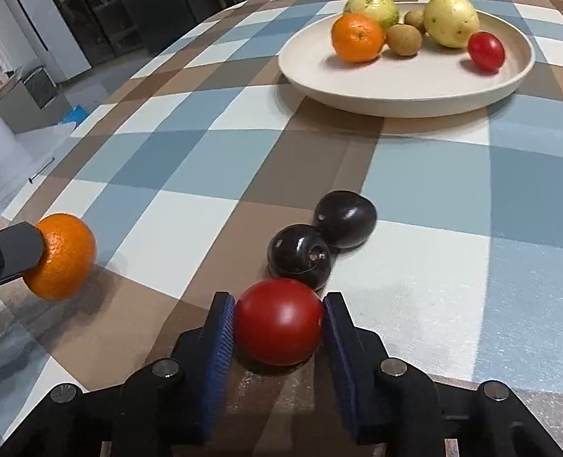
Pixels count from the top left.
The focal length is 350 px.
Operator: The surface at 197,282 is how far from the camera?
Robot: about 16.9 cm
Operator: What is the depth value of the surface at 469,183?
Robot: about 15.9 cm
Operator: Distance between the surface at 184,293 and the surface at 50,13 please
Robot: about 380.2 cm
